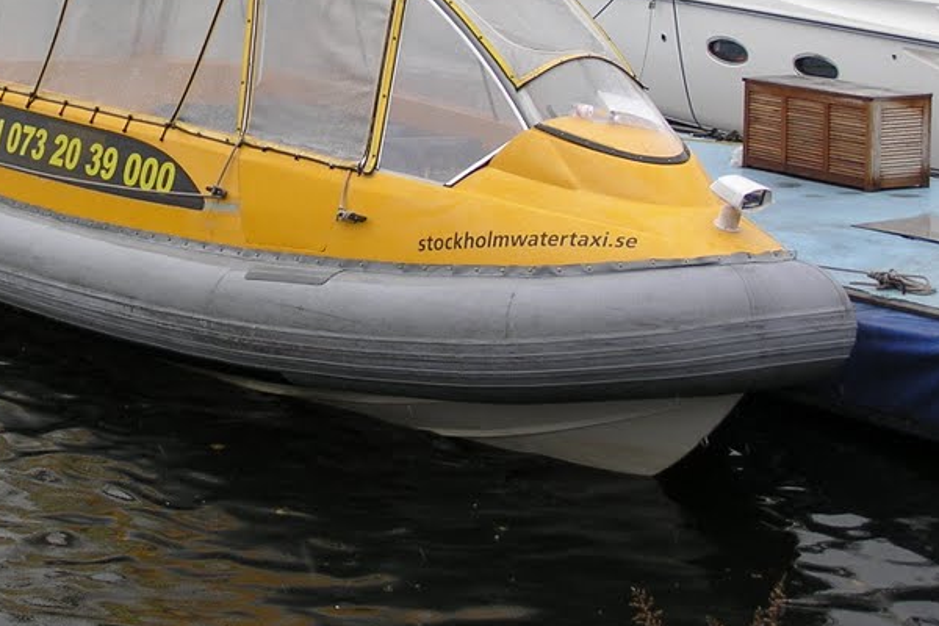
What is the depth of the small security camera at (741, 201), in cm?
890.6
